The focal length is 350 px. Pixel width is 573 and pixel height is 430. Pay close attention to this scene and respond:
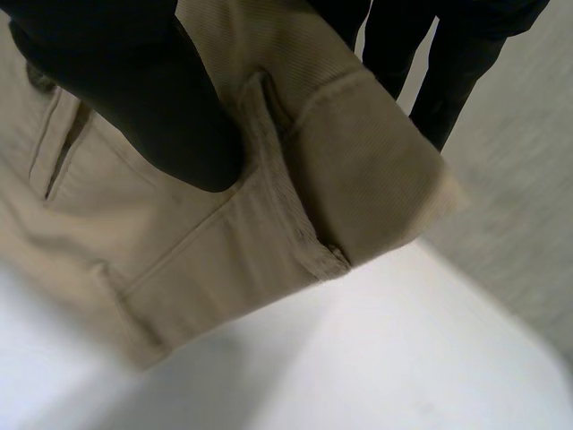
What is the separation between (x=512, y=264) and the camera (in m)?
0.62

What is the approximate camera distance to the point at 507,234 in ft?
2.02

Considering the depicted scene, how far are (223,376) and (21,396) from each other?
12.1cm

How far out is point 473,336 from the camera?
0.50 metres

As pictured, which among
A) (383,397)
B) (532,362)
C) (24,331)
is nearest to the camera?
(24,331)

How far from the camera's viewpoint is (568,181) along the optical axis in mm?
556

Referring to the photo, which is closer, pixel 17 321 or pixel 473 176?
pixel 17 321

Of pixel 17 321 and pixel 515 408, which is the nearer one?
pixel 17 321

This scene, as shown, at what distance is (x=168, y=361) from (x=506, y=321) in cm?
59.9

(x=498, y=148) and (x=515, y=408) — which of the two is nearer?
(x=515, y=408)

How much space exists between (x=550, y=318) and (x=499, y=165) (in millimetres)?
286

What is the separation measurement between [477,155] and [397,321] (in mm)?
355

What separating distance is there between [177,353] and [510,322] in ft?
1.97

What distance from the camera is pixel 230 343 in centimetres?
28.1

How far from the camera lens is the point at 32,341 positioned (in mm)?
210

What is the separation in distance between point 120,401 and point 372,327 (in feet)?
0.87

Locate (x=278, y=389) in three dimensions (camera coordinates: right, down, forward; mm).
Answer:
(-4, 137, 272)

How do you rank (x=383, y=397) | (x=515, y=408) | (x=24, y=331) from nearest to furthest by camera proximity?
(x=24, y=331)
(x=383, y=397)
(x=515, y=408)

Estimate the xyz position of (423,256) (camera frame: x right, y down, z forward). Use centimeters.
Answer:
(24.9, 7.9, 62.9)

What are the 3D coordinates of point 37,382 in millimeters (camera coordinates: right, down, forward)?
(-138, 95, 196)

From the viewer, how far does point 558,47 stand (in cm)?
52.4

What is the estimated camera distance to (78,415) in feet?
0.64

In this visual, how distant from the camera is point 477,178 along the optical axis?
616mm
